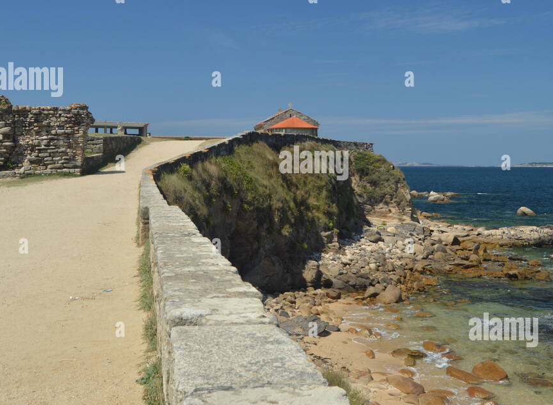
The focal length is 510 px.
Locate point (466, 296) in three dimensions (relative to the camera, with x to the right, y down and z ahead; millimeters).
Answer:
(8297, 4129, 21663)

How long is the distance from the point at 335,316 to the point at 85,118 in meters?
12.0

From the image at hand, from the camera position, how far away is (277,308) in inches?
754

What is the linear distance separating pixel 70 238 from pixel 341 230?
23.0 metres

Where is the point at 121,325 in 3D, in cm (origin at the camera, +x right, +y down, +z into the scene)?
(-172, 137, 581)

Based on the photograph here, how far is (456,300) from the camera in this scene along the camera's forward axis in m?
21.1

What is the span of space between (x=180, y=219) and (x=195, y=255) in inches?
105

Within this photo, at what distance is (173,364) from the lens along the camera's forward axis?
3162 millimetres

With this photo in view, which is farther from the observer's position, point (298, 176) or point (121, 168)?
point (298, 176)

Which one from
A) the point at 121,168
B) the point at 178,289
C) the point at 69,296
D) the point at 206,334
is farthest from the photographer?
the point at 121,168

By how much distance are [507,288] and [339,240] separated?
402 inches

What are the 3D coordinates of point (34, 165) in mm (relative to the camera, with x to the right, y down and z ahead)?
(-8579, -1312, 18731)

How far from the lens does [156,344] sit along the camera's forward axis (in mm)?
5120

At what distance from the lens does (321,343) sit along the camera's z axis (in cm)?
1581

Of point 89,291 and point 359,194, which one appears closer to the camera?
point 89,291

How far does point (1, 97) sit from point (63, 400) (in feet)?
56.9

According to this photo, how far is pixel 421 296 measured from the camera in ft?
71.4

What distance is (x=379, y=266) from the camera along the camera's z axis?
26.4 meters

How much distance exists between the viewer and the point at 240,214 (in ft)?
65.9

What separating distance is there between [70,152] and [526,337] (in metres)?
17.2

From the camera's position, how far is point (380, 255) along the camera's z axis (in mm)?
28355

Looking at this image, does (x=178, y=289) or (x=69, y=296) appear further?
(x=69, y=296)

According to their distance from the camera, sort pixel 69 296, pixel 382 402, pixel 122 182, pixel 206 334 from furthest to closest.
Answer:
1. pixel 122 182
2. pixel 382 402
3. pixel 69 296
4. pixel 206 334
